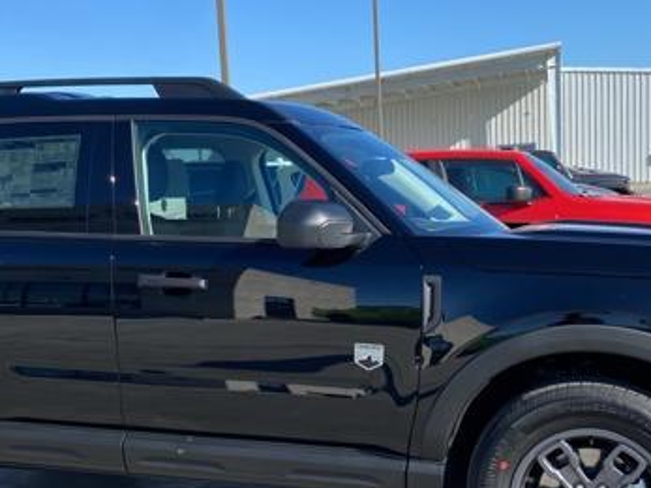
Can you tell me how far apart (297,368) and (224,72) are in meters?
9.03

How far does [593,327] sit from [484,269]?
1.44 feet

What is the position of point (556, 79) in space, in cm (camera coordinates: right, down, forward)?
(905, -642, 3695)

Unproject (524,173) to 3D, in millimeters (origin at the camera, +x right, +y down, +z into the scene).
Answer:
(2146, -756, 10104)

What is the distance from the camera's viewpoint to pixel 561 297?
3357 mm

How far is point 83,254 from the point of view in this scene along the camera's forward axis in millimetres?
3869

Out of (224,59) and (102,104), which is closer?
(102,104)

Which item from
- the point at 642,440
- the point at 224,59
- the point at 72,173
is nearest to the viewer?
the point at 642,440

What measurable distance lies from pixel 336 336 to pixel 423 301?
356mm

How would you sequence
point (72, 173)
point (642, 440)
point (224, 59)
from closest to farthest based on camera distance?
point (642, 440) < point (72, 173) < point (224, 59)

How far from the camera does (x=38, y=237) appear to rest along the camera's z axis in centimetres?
399

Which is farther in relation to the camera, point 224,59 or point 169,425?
point 224,59

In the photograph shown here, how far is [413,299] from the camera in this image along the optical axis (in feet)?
11.4

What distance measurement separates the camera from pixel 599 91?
3949 cm

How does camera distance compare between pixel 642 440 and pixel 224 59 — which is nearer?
pixel 642 440

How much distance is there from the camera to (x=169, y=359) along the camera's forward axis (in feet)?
12.2

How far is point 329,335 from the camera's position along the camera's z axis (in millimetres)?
3529

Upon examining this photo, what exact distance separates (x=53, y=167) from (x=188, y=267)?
845 millimetres

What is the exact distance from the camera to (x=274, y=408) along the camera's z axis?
3.63 metres

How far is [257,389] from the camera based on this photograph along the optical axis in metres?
3.63

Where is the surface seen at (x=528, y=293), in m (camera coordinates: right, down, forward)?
(0.74, 0.18, 3.39)

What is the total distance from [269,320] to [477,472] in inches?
38.6

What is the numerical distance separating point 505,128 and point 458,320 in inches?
1402
